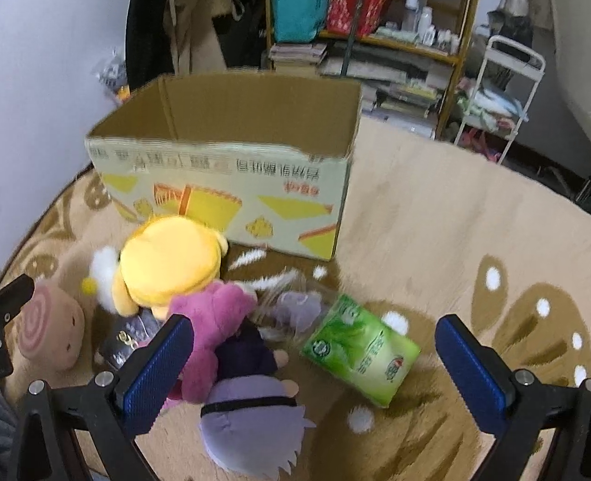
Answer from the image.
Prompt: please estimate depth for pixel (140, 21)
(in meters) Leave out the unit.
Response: 0.632

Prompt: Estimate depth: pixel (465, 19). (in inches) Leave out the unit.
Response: 24.4

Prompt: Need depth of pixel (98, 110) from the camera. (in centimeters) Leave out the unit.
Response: 88.0

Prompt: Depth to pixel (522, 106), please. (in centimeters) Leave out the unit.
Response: 74.1

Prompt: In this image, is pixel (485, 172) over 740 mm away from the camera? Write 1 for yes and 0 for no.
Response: 0

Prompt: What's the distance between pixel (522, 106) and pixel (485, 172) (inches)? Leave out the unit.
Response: 31.8

